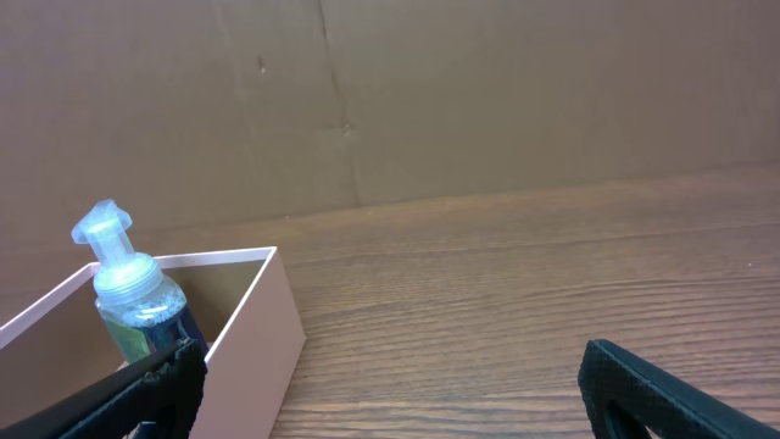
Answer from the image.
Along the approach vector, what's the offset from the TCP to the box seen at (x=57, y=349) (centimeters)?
17.5 centimeters

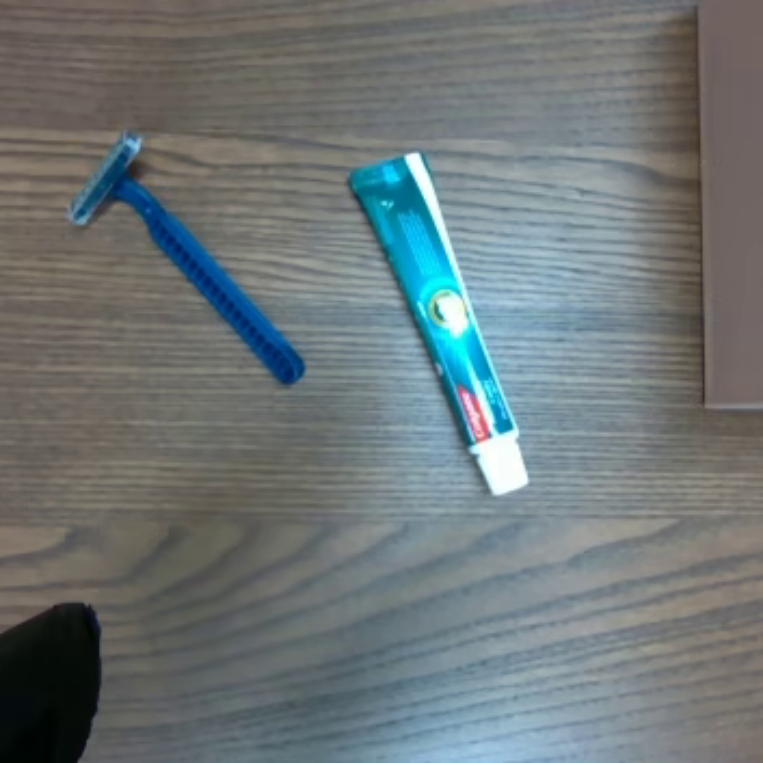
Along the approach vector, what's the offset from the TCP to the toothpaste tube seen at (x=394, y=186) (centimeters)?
22.6 centimeters

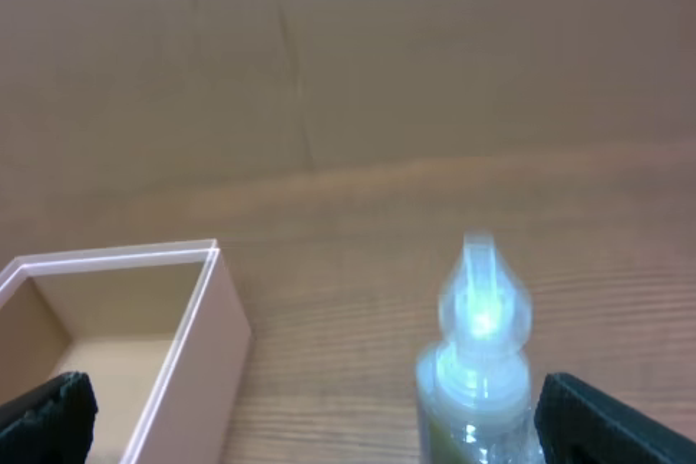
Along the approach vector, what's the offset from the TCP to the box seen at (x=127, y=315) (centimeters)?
28.5 centimeters

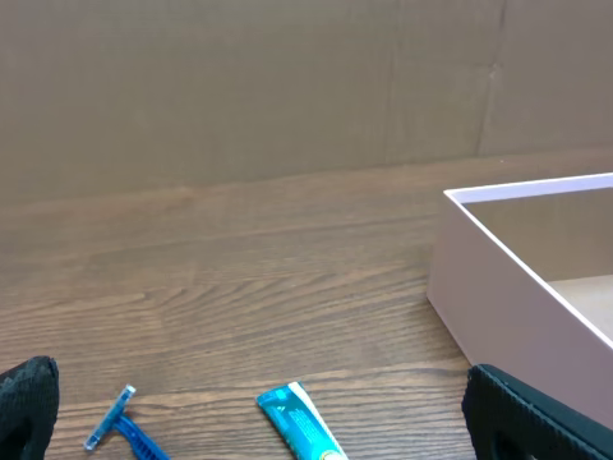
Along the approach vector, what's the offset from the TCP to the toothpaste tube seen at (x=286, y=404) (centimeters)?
12.2 centimeters

